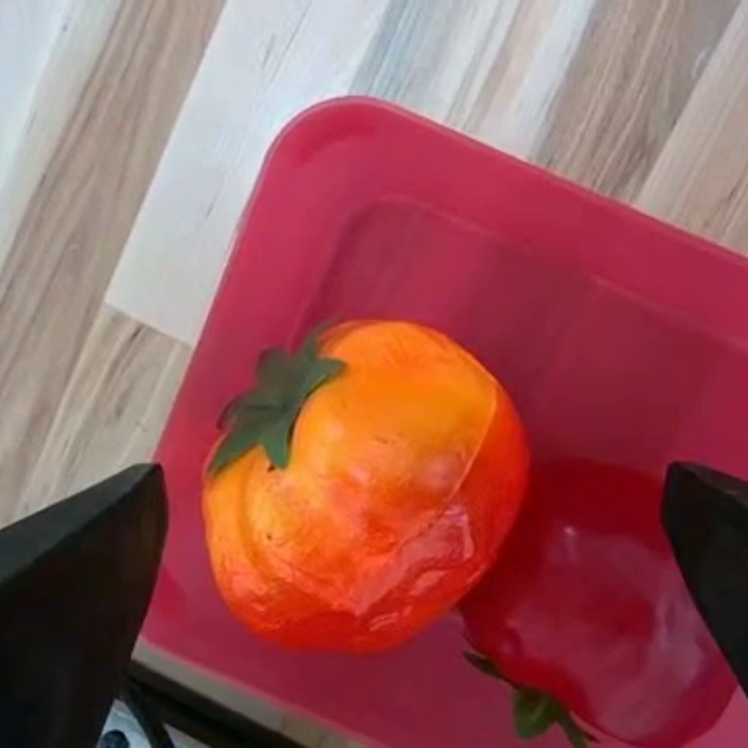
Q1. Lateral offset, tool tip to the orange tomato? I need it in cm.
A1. Roughly 0.9 cm to the left.

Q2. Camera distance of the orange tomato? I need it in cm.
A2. Roughly 12.8 cm from the viewpoint.

